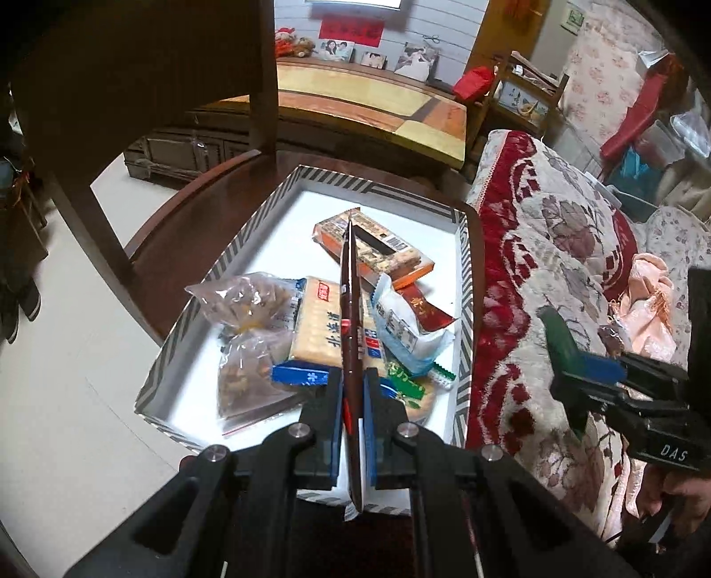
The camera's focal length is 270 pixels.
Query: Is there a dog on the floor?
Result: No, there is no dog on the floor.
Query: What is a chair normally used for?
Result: A chair is normally used for sitting on.
Query: What's the depth to the floral blanket near [555, 248]? In cm, please. Reply in plain English.
Result: 40 centimeters or so.
Query: What's the camera's distance to point [510, 176]? In cm, please. Reply in plain English.
Result: 46 centimeters from the camera.
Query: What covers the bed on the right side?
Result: A red and white floral blanket
Query: Which of the point near [349, 311] and point [147, 186] is the camera farther from? Reply in plain English.
Result: Point [147, 186], it's more distant.
Query: Quick one: depth of the point near [191, 213]? In cm, please. Reply in plain English.
Result: I'd estimate 29 centimeters.
